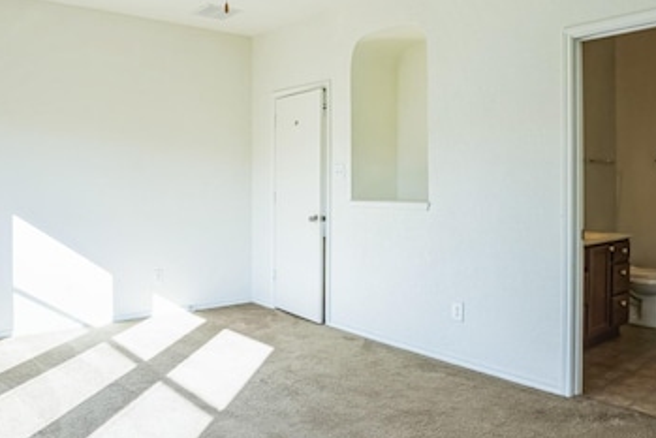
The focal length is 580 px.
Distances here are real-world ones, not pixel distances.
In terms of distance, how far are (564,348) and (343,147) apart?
2.36 meters

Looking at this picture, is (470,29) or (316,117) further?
(316,117)

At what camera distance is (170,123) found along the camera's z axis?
211 inches

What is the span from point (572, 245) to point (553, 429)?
0.99 meters

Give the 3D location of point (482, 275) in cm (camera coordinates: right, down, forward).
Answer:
(99, 36, 380)

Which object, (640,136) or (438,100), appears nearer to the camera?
(438,100)

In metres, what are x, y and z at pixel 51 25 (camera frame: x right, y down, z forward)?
(-2.26, -1.59, 4.66)

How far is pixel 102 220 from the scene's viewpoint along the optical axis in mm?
5003

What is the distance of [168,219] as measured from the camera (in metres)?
5.40

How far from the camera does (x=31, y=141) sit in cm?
461

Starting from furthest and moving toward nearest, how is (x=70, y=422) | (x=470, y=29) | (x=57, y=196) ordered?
1. (x=57, y=196)
2. (x=470, y=29)
3. (x=70, y=422)

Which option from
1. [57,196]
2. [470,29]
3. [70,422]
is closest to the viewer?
[70,422]

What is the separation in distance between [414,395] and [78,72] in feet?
12.2

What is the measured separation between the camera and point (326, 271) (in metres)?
5.08

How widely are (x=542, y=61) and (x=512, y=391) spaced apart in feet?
6.37

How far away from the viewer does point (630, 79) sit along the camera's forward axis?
218 inches

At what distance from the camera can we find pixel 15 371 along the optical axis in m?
3.81

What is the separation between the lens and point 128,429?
295cm

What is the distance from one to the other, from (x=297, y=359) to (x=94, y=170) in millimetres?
2405

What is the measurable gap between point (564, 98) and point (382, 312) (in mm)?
2107

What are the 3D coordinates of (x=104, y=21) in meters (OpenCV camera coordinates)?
(-1.93, -1.71, 4.93)

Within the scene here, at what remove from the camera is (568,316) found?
3.37m
